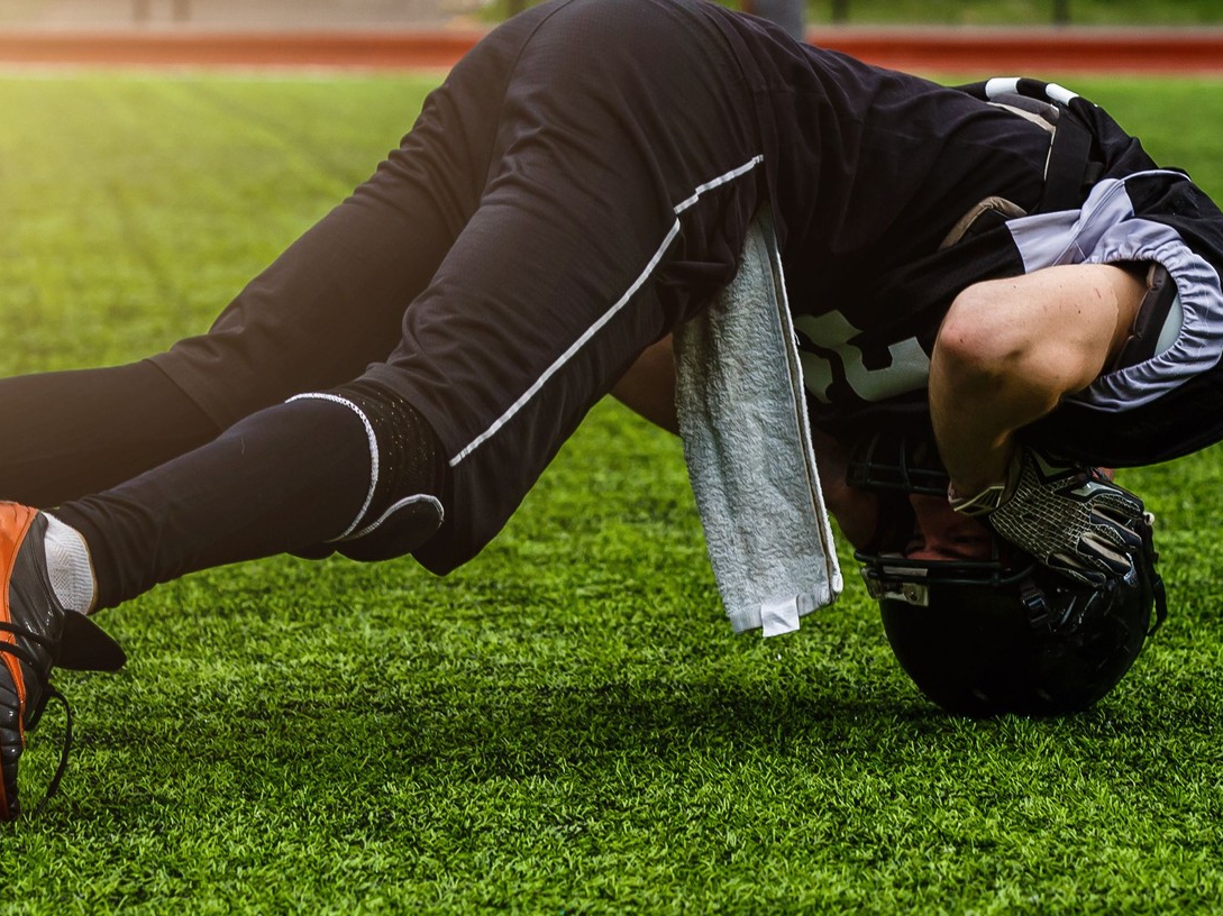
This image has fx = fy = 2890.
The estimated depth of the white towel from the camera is 2.6 meters.
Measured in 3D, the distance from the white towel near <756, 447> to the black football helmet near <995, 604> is 0.3 meters.
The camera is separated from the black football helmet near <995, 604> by 2.7 meters.
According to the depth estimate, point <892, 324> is 2.7 meters from the camera.
